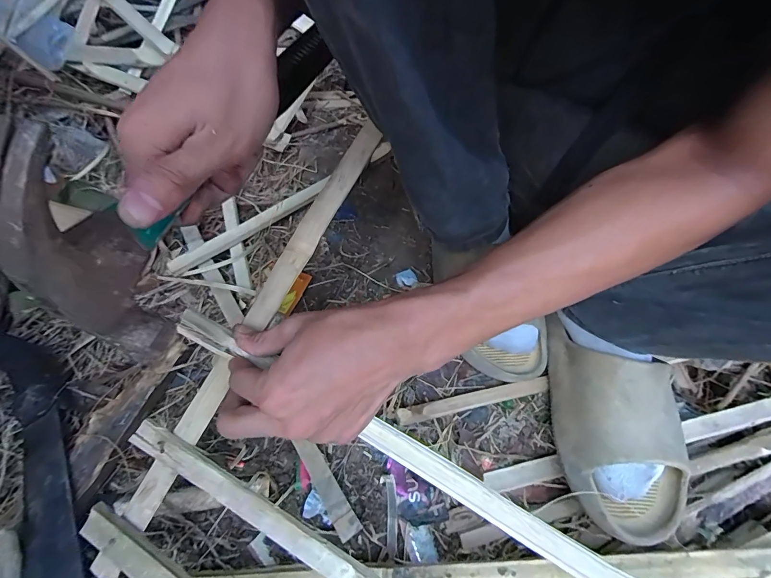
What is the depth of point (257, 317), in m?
0.30
